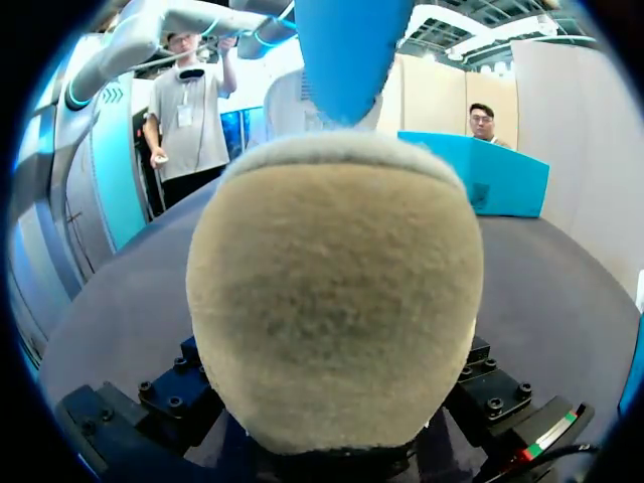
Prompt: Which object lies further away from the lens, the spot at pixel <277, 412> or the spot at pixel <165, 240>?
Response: the spot at pixel <165, 240>

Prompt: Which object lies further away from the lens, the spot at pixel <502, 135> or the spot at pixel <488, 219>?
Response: the spot at pixel <502, 135>

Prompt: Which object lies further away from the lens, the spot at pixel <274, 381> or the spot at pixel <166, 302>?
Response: the spot at pixel <166, 302>

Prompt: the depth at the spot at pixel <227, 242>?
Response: 0.042 m

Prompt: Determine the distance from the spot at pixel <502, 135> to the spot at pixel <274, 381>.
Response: 2.530 m

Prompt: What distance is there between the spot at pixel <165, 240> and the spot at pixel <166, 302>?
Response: 0.169 m

